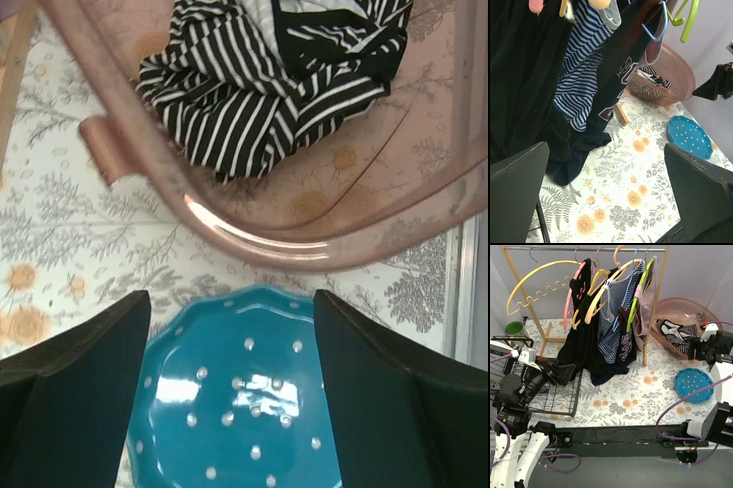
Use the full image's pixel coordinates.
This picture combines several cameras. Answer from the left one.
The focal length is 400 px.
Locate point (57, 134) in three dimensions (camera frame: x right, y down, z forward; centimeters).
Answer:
(-15.1, -8.9, 31.9)

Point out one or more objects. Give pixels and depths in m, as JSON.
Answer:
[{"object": "blue dotted plate", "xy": [249, 405], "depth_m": 0.299}]

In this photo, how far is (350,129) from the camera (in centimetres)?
32.5

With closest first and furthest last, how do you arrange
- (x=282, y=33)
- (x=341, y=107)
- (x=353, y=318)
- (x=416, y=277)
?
1. (x=353, y=318)
2. (x=341, y=107)
3. (x=282, y=33)
4. (x=416, y=277)

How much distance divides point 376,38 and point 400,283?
18.4 centimetres

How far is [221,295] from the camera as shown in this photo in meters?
0.292

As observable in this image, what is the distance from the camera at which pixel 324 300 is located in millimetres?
134

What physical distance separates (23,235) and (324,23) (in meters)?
0.280

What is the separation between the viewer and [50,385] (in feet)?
0.228

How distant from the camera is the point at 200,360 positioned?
30.0cm

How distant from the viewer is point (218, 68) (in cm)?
26.4

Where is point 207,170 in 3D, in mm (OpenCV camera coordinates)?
(-30, -59, 321)

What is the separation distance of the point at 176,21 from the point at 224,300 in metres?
0.206

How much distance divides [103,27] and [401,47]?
23.5 centimetres

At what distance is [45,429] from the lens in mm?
67

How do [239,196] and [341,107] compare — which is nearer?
[341,107]

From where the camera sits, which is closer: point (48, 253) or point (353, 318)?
point (353, 318)

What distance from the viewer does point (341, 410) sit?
0.112m
